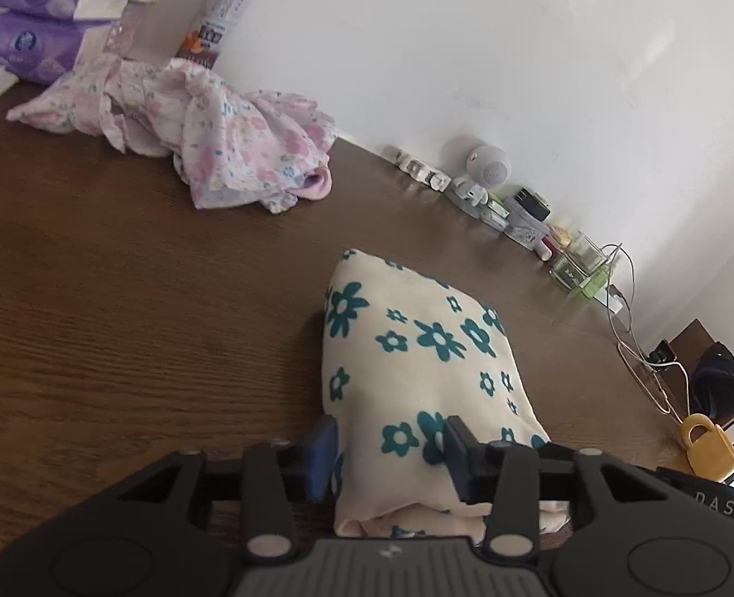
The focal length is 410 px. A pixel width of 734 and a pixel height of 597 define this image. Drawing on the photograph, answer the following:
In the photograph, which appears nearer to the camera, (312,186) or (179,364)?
(179,364)

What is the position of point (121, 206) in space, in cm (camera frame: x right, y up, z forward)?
(-16.2, 6.3, 23.3)

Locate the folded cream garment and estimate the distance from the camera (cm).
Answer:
(419,365), 17.4 cm

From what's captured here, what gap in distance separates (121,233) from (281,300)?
0.112 meters

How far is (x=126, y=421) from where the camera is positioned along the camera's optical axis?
5.58 inches

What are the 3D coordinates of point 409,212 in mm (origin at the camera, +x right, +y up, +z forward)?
(56, 114, 540)

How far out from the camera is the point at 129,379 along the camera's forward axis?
157mm

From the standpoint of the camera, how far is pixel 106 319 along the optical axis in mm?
171

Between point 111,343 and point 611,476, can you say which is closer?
point 611,476

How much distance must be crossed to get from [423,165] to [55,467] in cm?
67.9

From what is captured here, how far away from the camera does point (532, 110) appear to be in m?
0.693

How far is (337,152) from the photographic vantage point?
1.883 ft

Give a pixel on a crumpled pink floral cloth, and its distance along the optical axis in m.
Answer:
[215,144], 0.272 m

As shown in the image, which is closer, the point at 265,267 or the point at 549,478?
the point at 549,478

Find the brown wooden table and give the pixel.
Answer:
(115, 315)

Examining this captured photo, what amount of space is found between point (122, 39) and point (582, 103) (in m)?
0.821

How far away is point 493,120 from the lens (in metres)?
0.700

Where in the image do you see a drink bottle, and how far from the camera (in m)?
(226,5), 0.419 m

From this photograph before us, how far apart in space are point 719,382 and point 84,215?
1.517m

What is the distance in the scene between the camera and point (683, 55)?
0.620 m

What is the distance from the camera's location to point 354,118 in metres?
0.648
